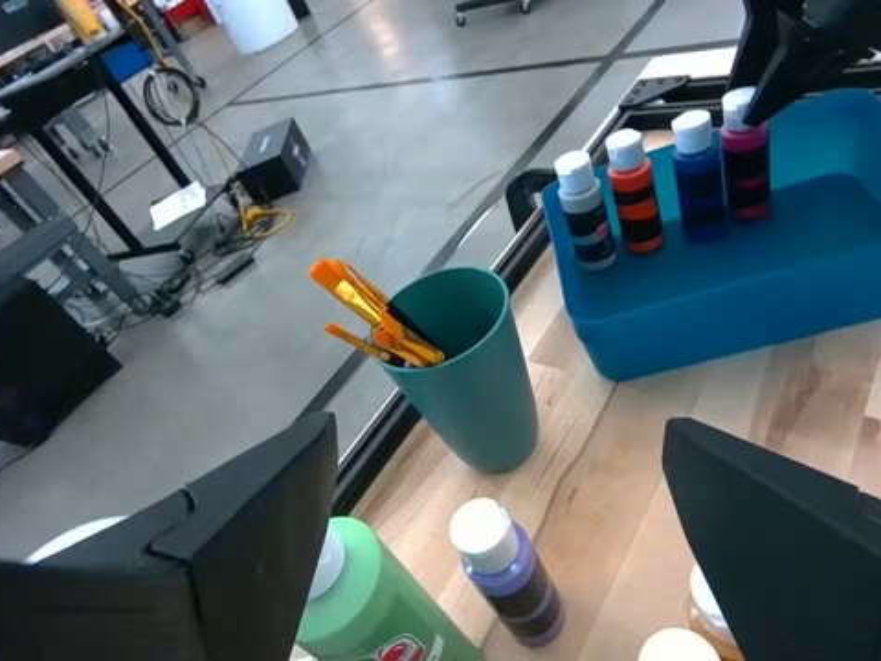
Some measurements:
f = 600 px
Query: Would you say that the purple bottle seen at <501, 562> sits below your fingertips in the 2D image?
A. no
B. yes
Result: B
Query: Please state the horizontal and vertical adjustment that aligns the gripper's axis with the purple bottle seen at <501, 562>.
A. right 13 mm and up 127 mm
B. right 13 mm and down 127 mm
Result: B
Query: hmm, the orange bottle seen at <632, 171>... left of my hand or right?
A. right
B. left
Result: A
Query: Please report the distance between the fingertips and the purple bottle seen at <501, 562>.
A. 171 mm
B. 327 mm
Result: A
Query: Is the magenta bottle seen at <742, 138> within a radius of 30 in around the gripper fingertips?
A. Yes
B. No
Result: A
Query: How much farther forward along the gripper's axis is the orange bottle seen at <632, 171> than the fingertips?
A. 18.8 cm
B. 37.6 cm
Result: B
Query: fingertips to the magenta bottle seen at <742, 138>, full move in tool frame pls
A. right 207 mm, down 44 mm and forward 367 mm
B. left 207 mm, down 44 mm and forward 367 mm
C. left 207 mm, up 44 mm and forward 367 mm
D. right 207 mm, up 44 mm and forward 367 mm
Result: D
